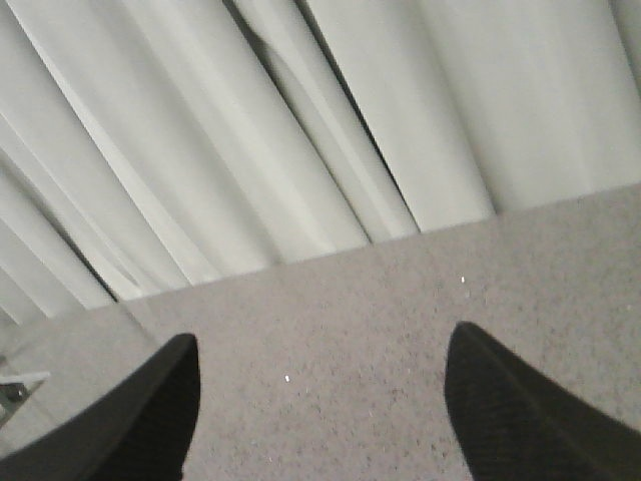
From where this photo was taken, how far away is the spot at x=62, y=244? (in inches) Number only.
38.2

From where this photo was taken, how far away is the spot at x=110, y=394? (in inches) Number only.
3.4

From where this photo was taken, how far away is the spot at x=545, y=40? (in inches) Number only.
18.3

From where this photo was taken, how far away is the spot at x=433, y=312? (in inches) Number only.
19.5

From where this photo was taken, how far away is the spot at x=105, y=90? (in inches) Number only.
26.7

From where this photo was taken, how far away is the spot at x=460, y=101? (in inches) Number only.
21.4

